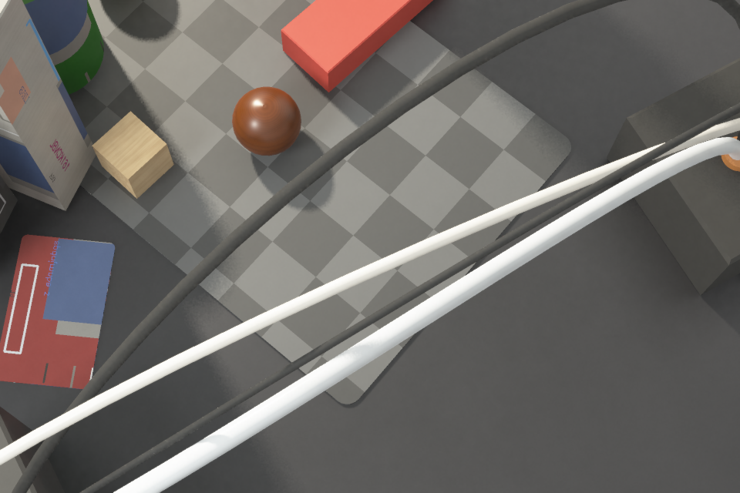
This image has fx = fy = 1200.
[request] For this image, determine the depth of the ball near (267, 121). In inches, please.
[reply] 26.6 inches
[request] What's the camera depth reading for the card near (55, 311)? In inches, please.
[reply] 26.7 inches
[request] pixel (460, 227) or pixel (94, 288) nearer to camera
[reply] Pixel (460, 227)
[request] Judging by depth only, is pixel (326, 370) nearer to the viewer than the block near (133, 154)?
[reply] Yes
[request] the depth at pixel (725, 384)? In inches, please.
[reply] 26.4 inches
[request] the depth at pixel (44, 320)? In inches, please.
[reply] 26.6 inches
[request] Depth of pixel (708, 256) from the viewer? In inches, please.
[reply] 25.6 inches
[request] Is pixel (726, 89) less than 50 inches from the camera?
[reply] Yes
